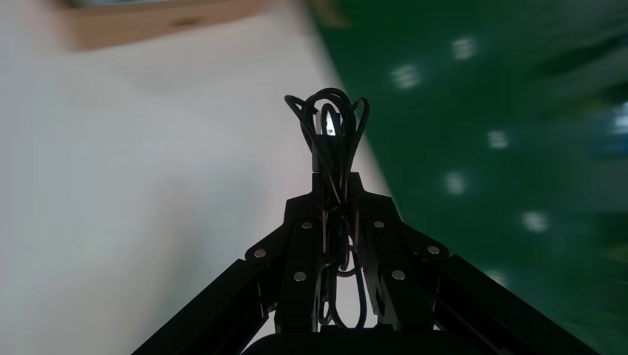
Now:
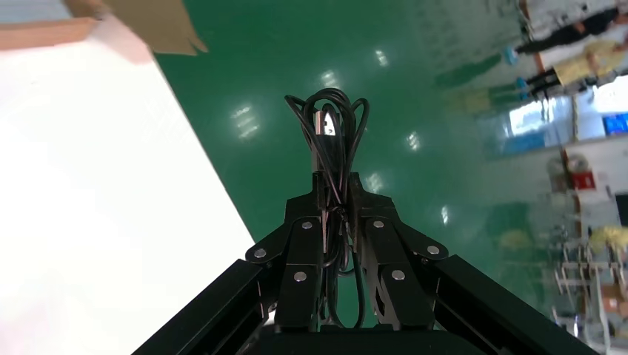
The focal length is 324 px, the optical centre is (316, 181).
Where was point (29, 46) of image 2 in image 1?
[218, 17]
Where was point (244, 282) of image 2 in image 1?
on the gripper
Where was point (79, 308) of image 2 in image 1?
hidden
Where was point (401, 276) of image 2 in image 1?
on the gripper
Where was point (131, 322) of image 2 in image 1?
hidden
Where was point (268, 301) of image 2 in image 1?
on the gripper
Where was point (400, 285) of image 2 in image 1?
on the gripper
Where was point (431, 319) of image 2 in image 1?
on the gripper
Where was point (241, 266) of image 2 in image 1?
on the gripper
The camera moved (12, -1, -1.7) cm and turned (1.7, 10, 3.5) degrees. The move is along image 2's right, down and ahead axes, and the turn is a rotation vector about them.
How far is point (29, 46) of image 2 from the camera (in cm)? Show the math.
In image 1: (218, 17)
Lens distortion: small
With the camera's turn undone = (218, 17) rotated by (-1.7, -10, -3.5) degrees = (144, 26)
Disparity in x = 144 - 29 = 115 px
Pixels from centre = 144 - 316 = -172 px
Depth = (focal length * move right - pixels from centre * move ahead) / disparity = (324 * 12 - (-172) * (-1.7)) / 115 = (3888 - 292.4) / 115 = 3595.6 / 115 = 31.3 cm
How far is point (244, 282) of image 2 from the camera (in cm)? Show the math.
In image 1: it moves with the camera, so can't triangulate
Depth by eye ~ 8.7 cm
